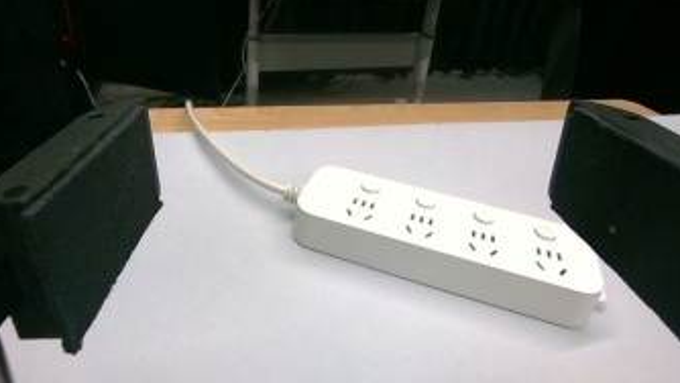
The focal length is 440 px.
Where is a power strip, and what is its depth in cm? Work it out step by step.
Position in the image: (444, 241)
Edge pixels: (242, 174), (602, 290)
Size in the image = √((602 - 242)² + (290 - 174)²) = 378 px
True size ≈ 26.1 cm
Distance = focal length × true size / size in the image = 440 × 26.1 / 378 = 30.4 cm
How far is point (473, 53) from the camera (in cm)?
266.9
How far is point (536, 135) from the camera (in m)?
0.517
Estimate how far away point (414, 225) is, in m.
0.302
